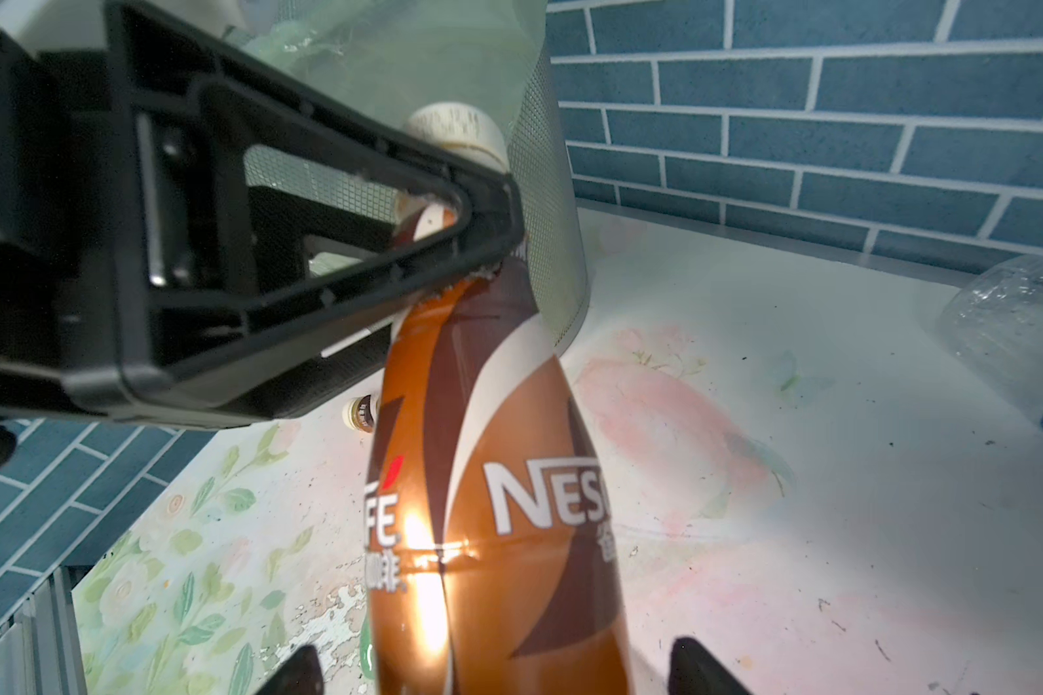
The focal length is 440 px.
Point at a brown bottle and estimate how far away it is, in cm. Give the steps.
Location: (494, 517)
Edges: (366, 531), (609, 513)
Size in pixels = √((609 − 366)² + (531 − 513)²) = 244 px
True size ≈ 5.0 cm
Depth = focal length × true size ÷ size in pixels = 440 × 5.0 ÷ 244 = 9.0 cm
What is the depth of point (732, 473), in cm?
31.8
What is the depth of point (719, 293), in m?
0.395
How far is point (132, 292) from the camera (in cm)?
6.8
